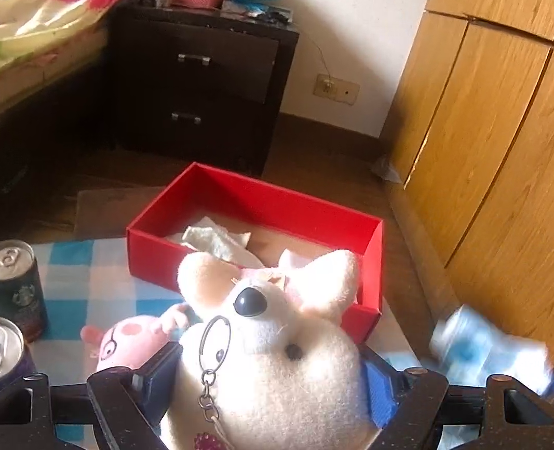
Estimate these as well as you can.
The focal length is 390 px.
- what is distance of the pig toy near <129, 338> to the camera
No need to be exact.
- 11 inches
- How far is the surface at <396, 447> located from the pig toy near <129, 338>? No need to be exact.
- 10 inches
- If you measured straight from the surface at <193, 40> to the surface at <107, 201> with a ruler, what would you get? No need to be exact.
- 25 inches
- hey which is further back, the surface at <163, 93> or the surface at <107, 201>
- The surface at <163, 93>
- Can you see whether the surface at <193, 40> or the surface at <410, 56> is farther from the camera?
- The surface at <410, 56>
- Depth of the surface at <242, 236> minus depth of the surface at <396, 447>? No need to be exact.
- 18 inches
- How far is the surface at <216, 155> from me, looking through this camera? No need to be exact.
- 46 inches
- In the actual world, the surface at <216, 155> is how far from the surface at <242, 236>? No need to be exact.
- 28 inches
